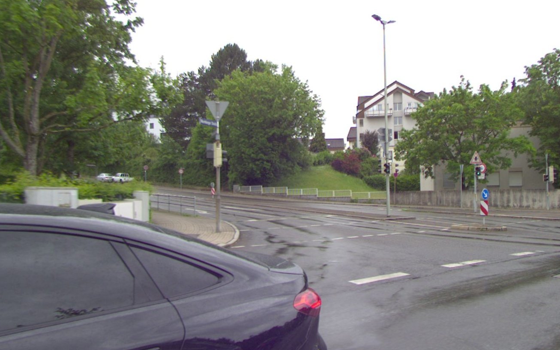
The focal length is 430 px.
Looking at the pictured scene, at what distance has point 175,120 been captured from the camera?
67.8 metres

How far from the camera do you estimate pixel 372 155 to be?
6728cm

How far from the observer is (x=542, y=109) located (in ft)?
123

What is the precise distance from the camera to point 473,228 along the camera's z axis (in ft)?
58.1

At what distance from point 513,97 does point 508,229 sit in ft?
75.2

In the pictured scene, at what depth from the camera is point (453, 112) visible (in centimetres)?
3770

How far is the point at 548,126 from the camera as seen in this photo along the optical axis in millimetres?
36505

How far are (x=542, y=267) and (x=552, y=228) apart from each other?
10.3 m

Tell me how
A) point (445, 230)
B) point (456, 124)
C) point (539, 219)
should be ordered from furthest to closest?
point (456, 124) > point (539, 219) > point (445, 230)

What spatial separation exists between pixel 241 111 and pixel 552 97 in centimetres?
3560

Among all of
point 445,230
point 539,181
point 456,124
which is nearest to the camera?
point 445,230

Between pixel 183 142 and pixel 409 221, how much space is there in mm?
53236

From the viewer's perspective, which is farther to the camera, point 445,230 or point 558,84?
point 558,84

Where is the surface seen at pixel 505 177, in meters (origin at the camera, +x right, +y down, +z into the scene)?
(23.83, 0.23, 44.29)

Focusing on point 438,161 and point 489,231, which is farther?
point 438,161

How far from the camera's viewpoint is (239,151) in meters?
50.0

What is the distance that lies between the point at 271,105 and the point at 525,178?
2829 cm

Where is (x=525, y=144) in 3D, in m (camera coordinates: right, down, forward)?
(20.59, -2.47, 35.32)

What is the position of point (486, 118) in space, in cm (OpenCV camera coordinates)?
(1749, -462, 3572)

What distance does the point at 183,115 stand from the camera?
71778 millimetres

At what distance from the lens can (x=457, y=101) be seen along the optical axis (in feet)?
116

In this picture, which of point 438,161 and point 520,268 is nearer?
point 520,268

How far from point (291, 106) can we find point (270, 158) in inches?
248
